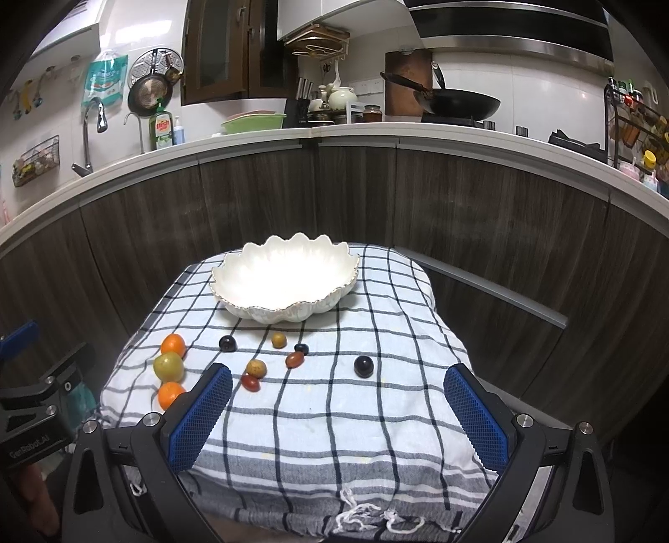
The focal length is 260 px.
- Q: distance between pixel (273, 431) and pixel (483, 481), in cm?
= 24.6
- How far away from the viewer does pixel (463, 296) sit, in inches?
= 27.1
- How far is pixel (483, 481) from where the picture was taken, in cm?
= 18.6
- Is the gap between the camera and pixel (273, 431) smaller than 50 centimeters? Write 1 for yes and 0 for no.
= 1
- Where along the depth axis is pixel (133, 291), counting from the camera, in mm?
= 616
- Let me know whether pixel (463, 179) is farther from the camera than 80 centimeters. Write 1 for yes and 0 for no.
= 0
